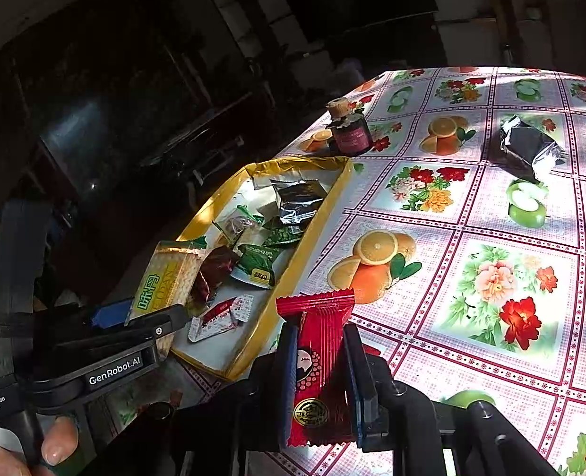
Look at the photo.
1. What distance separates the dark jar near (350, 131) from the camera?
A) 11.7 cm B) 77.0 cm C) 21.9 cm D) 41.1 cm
D) 41.1 cm
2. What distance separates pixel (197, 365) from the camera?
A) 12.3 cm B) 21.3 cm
B) 21.3 cm
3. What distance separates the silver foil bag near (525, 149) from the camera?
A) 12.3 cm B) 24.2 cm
B) 24.2 cm
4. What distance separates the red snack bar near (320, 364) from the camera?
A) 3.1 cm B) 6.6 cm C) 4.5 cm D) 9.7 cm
D) 9.7 cm
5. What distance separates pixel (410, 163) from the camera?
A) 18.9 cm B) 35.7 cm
B) 35.7 cm
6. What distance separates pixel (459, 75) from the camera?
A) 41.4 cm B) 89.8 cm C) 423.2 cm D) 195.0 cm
A) 41.4 cm
